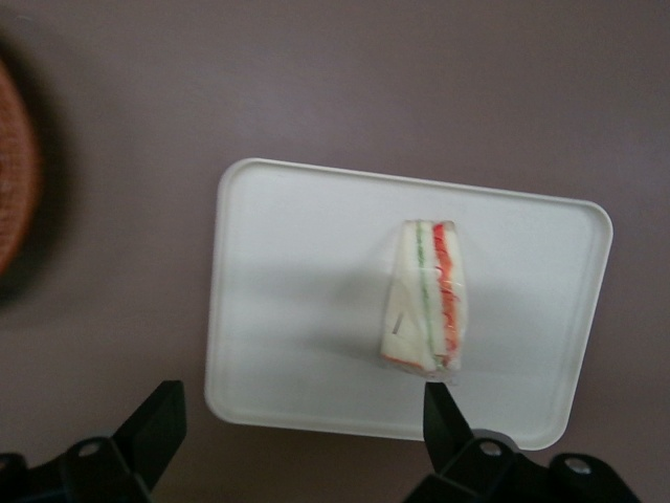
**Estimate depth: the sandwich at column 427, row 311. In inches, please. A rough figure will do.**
Roughly 15 in

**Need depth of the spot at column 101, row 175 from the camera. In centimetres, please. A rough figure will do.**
Roughly 38 cm

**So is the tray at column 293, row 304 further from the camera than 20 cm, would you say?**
Yes

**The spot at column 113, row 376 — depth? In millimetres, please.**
Roughly 410 mm

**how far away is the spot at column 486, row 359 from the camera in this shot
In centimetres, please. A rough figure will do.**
Roughly 42 cm

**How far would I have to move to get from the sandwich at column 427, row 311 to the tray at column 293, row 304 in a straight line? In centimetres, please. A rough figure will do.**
Roughly 13 cm

